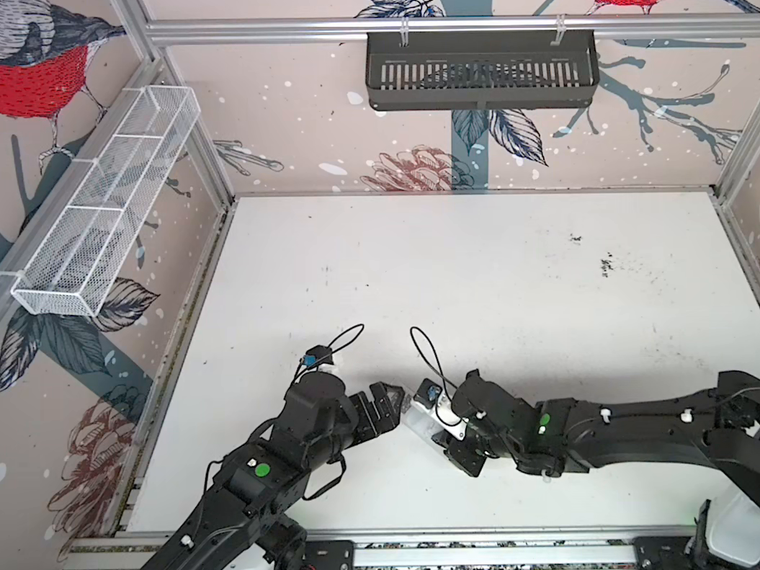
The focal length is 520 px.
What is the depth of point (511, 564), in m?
0.762
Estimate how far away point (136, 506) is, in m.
0.820
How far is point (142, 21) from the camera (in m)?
0.944
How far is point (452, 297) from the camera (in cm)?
105.8
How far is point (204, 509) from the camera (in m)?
0.535
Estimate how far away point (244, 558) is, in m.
0.615
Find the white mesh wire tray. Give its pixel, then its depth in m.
(71, 269), 0.722 m
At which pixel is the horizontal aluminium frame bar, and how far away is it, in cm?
(714, 28), 94.4 cm
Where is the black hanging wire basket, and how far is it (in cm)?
(403, 69), 97.9 cm
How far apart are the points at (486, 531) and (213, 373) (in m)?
0.555
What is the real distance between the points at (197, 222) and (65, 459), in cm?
56.6
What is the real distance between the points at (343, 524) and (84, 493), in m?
0.406
